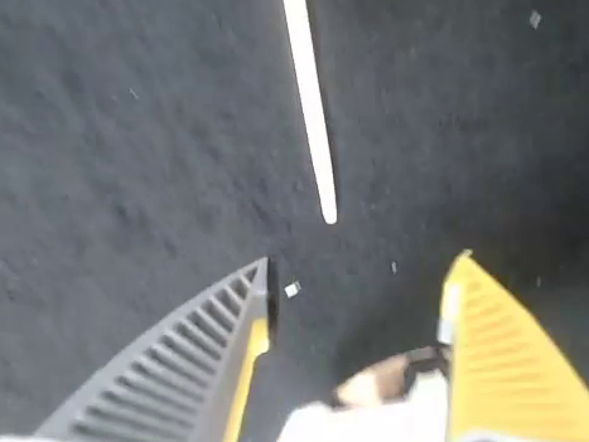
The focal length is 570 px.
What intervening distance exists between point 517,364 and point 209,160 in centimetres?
13.2

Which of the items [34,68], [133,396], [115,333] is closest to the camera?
[133,396]

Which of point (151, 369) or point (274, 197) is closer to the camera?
point (151, 369)

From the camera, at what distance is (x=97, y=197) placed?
20.9 centimetres

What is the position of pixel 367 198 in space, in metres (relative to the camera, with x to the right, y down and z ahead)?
(0.027, -0.008, 0.210)

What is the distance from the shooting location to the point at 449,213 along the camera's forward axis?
212 millimetres

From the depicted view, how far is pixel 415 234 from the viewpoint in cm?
21.8

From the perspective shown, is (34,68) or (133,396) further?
(34,68)

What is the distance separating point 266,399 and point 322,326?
5.0 centimetres

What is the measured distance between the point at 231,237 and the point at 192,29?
0.259 feet

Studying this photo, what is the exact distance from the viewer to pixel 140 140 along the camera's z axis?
7.75 inches

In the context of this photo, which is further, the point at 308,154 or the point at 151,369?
the point at 308,154

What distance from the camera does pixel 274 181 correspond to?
206mm

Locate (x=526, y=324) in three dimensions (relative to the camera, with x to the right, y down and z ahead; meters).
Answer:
(0.043, 0.019, 0.104)

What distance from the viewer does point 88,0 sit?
16.9cm

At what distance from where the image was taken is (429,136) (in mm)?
194

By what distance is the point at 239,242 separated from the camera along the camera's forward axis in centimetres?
22.0

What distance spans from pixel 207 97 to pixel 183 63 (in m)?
0.013

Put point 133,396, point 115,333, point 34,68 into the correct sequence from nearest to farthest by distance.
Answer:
point 133,396, point 34,68, point 115,333

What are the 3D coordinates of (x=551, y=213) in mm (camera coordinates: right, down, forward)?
(97, -3, 211)

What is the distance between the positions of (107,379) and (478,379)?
0.060 m

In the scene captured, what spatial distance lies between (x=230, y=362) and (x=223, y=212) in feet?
0.382

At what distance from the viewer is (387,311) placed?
24.0 cm
